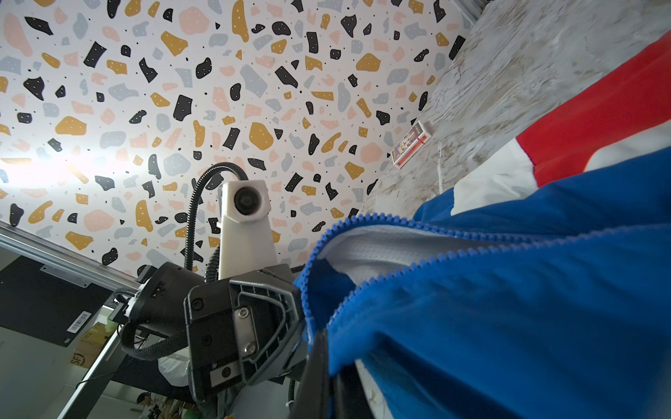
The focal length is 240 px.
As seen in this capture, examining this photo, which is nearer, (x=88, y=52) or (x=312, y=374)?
(x=312, y=374)

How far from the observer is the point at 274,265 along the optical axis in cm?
19.0

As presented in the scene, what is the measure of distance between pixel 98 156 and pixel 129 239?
0.642 ft

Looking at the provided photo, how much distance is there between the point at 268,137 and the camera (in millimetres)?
599

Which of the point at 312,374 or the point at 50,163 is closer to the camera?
the point at 312,374

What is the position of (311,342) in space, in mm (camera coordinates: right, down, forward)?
(-8, 54, 101)

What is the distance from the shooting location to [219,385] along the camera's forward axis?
153mm

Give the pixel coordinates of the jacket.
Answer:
(507, 308)

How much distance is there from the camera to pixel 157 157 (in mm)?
571

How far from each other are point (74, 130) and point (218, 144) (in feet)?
1.012

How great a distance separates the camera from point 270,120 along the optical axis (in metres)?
0.591

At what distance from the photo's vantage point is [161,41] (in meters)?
0.526

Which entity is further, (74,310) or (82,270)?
(74,310)

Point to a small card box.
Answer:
[411,144]

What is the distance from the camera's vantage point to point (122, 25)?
0.510 m

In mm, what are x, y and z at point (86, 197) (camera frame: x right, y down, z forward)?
(-580, -23, 561)

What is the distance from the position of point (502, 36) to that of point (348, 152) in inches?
14.40

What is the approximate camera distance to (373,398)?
0.930 ft

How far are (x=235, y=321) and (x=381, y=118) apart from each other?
58.8 cm
